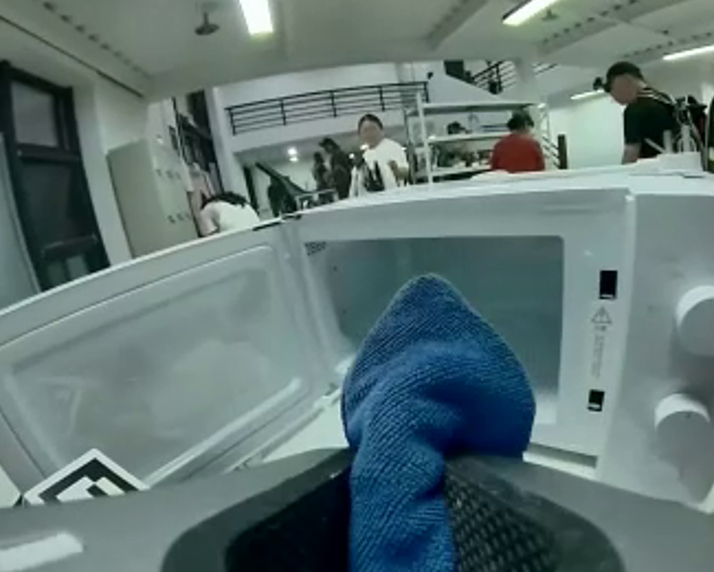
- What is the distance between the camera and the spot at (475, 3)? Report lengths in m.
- 2.50m.
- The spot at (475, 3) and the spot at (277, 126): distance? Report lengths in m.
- 2.97m.
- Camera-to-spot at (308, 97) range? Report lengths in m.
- 4.32m.
